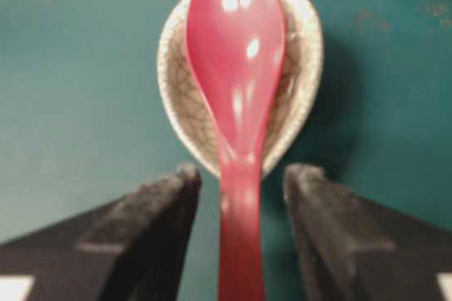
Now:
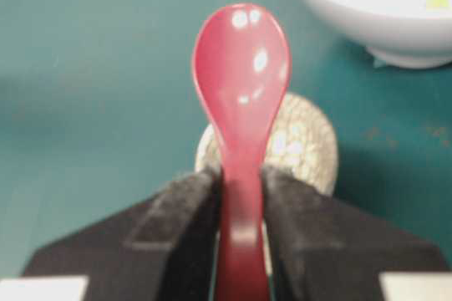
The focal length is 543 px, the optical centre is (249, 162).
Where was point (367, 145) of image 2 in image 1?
[356, 30]
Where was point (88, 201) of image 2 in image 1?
[39, 111]
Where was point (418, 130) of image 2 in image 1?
[416, 9]
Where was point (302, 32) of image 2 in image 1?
out of view
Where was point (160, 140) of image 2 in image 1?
[116, 36]
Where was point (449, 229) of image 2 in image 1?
[450, 125]
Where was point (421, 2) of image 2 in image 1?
out of view
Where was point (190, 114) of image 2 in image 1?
[148, 1]
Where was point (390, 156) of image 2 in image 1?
[383, 42]
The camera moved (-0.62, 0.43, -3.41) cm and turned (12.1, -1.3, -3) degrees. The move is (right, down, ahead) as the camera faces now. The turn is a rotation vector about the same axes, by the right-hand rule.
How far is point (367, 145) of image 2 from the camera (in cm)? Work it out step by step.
Same point in image 1: (356, 30)
Lens distortion: small
Without the rotation = (356, 30) rotated by (-12.1, 1.3, 3) degrees = (369, 153)
Parallax in y = 153 - 145 = 8 px, too small to triangulate
Estimated depth: about 27.5 cm
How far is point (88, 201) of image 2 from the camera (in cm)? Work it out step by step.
Same point in image 1: (39, 111)
Lens distortion: small
Without the rotation = (39, 111) rotated by (-12.1, 1.3, 3) degrees = (53, 215)
Parallax in x = 53 - 88 = -35 px
Pixels from centre = 53 - 249 = -196 px
Depth = (focal length * move right - pixels from centre * move ahead) / parallax = (543 * (-0.62) - (-196) * (-3.41)) / (-35) = (-336.66 - 668.36) / (-35) = -1005.02 / (-35) = 28.7 cm
